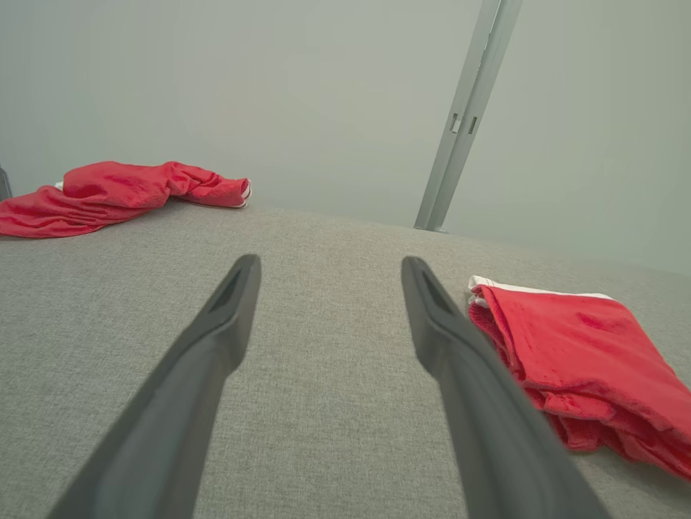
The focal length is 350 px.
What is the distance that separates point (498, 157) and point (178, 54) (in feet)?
2.265

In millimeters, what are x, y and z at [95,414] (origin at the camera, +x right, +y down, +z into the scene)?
(-148, 92, 197)

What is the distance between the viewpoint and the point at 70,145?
70.2 centimetres

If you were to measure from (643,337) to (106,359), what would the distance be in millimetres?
415

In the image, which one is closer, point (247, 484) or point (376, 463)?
point (247, 484)

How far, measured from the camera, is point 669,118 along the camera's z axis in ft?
2.441

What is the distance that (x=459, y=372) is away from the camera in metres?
0.078

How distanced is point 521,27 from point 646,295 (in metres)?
0.520

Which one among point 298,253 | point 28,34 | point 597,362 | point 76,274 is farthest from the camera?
point 28,34

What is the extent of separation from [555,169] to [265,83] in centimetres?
65.1

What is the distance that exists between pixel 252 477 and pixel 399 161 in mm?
687

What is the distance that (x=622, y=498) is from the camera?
0.224 meters

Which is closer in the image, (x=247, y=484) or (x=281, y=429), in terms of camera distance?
(x=247, y=484)

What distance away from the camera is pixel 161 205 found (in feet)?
1.293

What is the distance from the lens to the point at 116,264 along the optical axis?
308 millimetres

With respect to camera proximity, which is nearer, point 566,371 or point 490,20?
point 566,371

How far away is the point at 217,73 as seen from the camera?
0.654 meters

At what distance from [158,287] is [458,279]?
302mm

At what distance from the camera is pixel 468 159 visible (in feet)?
2.565

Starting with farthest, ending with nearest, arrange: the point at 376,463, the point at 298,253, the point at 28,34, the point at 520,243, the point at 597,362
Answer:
the point at 520,243 → the point at 28,34 → the point at 298,253 → the point at 597,362 → the point at 376,463

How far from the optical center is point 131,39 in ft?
2.007

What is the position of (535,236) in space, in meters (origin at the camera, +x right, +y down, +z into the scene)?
(0.462, -0.056, 0.882)

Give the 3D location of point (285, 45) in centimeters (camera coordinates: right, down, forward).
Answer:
(-11.2, -40.5, 63.8)
